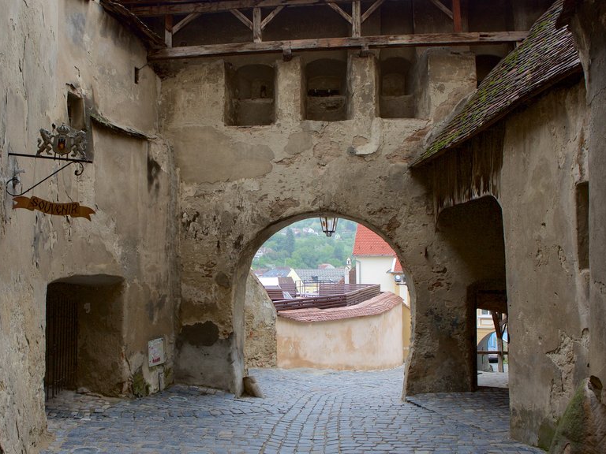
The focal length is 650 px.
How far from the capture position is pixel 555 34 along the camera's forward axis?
26.0 ft

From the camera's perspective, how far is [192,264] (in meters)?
10.8

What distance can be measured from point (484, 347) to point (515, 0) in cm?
1464

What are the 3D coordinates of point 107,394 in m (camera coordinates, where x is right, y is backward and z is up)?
(-2.80, -9.21, -2.41)

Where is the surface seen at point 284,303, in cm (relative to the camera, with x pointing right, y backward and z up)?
(-54, -1871, -218)

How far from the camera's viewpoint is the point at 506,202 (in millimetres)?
7663

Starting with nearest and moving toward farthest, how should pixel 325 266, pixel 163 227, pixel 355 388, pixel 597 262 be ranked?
pixel 597 262, pixel 163 227, pixel 355 388, pixel 325 266

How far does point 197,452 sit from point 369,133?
6.06m

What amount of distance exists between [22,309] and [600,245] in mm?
5250

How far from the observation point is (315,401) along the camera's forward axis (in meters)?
11.0

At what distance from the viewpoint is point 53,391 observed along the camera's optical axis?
8.94 meters

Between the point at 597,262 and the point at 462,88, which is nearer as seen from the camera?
the point at 597,262

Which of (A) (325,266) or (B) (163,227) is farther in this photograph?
(A) (325,266)

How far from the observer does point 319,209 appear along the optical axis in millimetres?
10857

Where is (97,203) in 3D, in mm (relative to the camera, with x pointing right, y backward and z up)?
(-2725, -8512, 309)

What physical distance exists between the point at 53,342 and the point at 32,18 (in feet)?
15.0

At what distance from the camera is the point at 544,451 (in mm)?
6541

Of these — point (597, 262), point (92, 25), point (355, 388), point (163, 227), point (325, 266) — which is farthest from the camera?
point (325, 266)

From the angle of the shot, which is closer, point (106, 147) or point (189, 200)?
point (106, 147)

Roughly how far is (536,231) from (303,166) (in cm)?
473

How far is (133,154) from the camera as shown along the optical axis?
958cm

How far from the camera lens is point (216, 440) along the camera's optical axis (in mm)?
7356

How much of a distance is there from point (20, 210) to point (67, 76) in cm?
227
